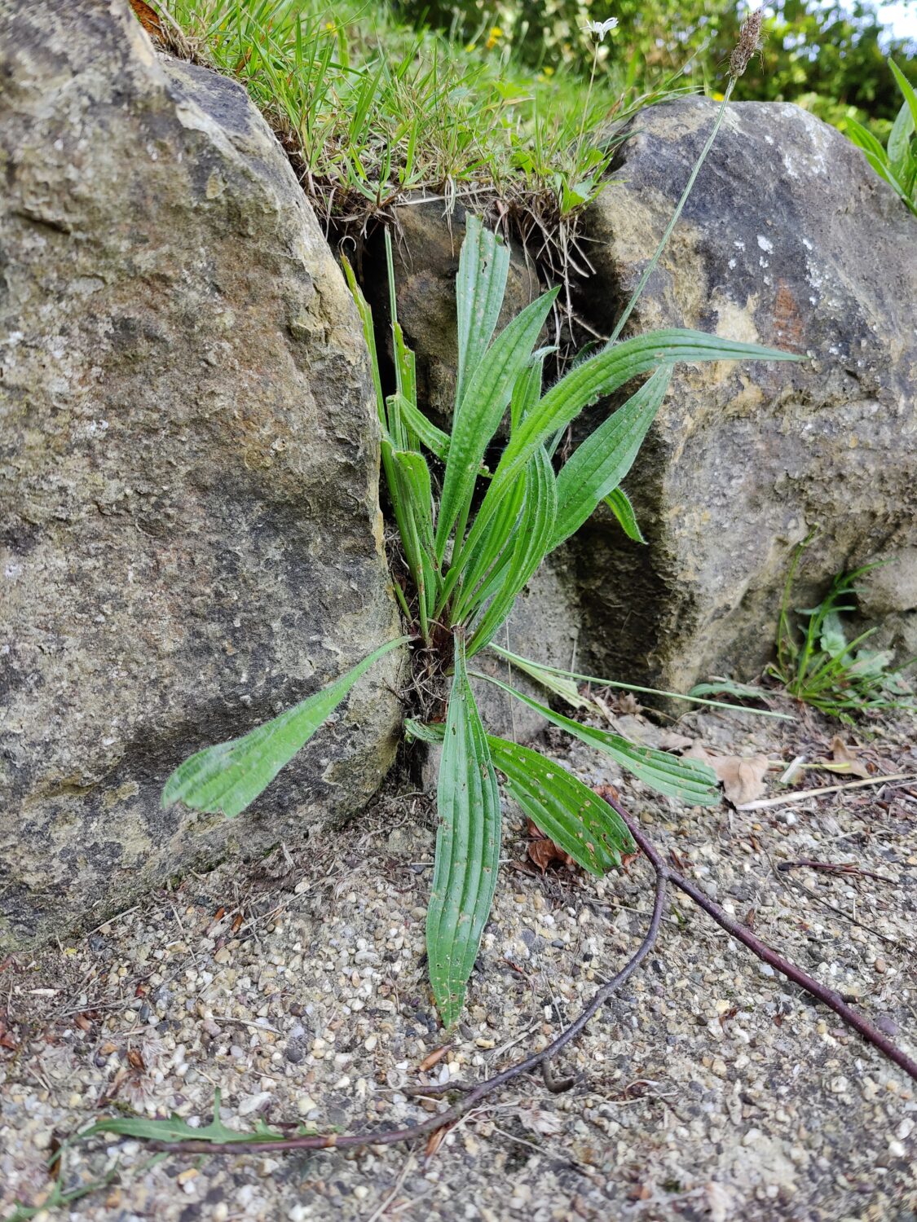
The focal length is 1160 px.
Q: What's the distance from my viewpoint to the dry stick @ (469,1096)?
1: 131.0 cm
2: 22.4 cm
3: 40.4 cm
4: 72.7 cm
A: 3
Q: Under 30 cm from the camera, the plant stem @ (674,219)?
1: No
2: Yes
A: 1
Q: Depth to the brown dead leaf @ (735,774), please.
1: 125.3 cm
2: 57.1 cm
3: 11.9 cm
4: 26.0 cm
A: 2
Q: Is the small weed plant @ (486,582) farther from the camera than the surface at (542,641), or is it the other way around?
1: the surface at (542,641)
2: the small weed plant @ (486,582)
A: 1
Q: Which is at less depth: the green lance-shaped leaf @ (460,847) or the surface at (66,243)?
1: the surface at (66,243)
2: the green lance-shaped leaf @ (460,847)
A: 1
